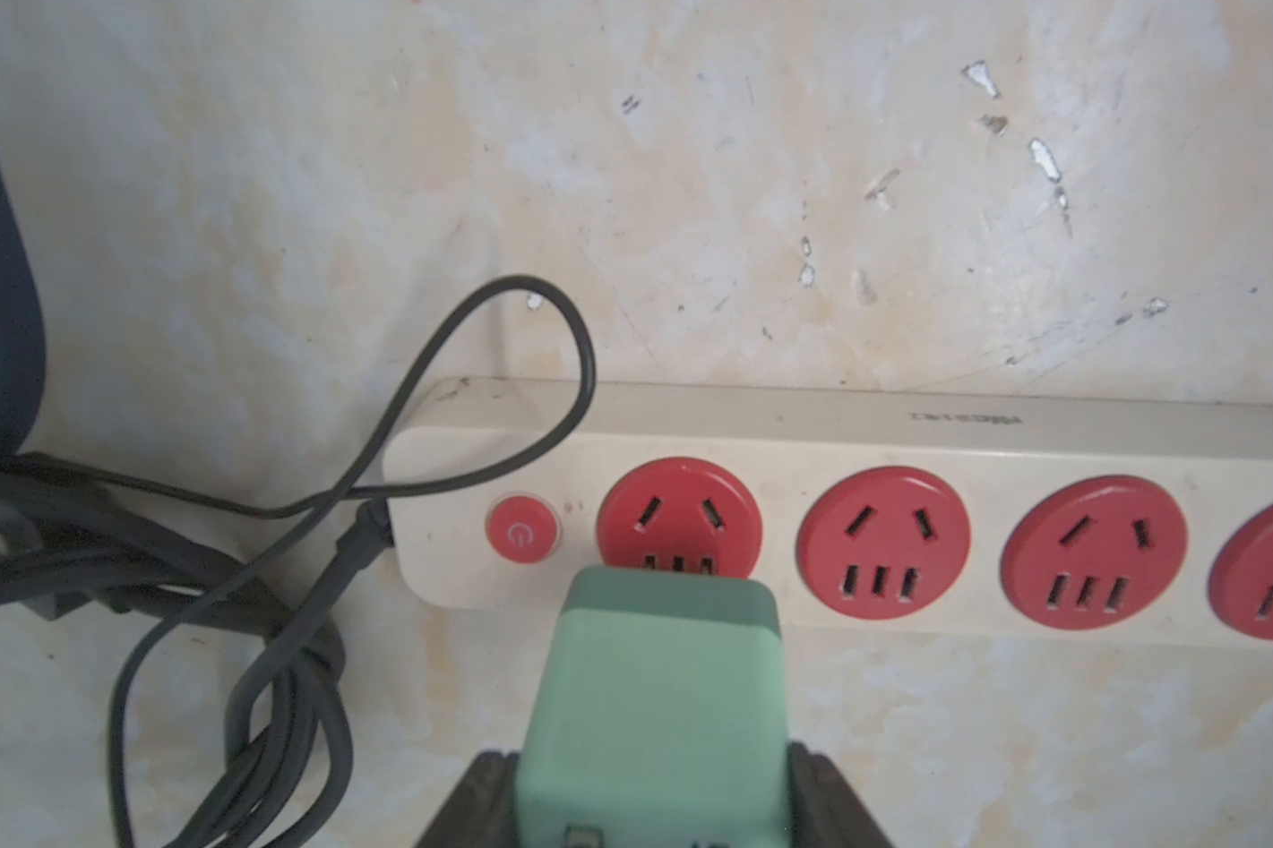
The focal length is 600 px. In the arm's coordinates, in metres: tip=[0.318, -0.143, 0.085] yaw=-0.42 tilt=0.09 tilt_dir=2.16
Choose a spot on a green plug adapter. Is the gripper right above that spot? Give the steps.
Green plug adapter: at (656, 723)
Going straight down, the gripper lands at: (632, 766)
Error right in the image ~ 0.004 m
Error up in the image ~ 0.011 m
Image right, in the arm's axes = (cos(yaw), sin(yaw)) = (cos(-0.42), sin(-0.42)) = (0.913, -0.408)
Image up, in the arm's axes = (-sin(yaw), cos(yaw)) = (0.408, 0.913)
Move = error right * image right + error up * image up = 0.004 * (0.913, -0.408) + 0.011 * (0.408, 0.913) = (0.008, 0.008) m
Goal = tip + move = (0.318, -0.143) + (0.008, 0.008) = (0.326, -0.135) m
Distance to move = sqrt(0.008**2 + 0.008**2) = 0.011 m
Lined up (within 0.02 m)? 0.011 < 0.02, so yes
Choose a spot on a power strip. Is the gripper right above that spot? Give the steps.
Power strip: at (1056, 440)
Going straight down, the gripper lands at: (632, 766)
Error right in the image ~ 0.088 m
Error up in the image ~ 0.028 m
Image right, in the arm's axes = (cos(yaw), sin(yaw)) = (cos(-0.42), sin(-0.42)) = (0.913, -0.408)
Image up, in the arm's axes = (-sin(yaw), cos(yaw)) = (0.408, 0.913)
Move = error right * image right + error up * image up = 0.088 * (0.913, -0.408) + 0.028 * (0.408, 0.913) = (0.092, -0.010) m
Goal = tip + move = (0.318, -0.143) + (0.092, -0.010) = (0.410, -0.153) m
Distance to move = sqrt(0.092**2 + (-0.010)**2) = 0.093 m
Lined up (within 0.02 m)? 0.093 >= 0.02, so no
